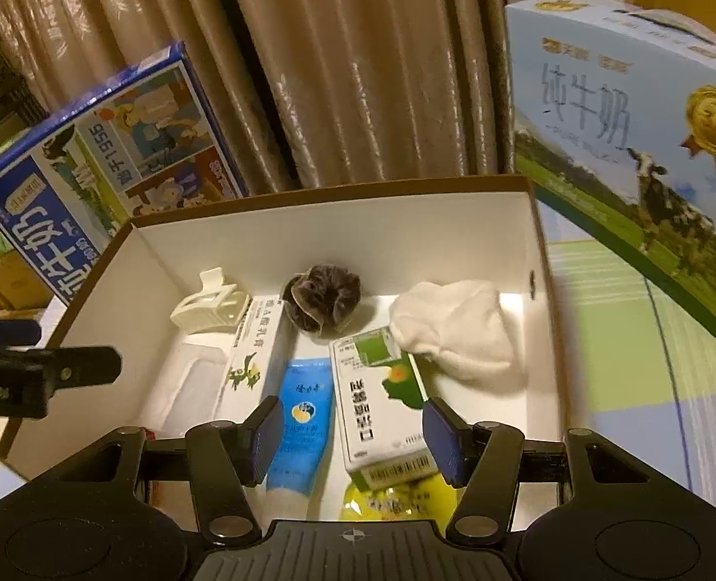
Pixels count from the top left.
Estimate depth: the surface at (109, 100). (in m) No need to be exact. Around 0.32m
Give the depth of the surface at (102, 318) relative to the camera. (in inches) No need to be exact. Around 12in
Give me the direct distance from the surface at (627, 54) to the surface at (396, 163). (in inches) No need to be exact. Around 49in
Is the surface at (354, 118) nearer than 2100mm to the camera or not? Yes
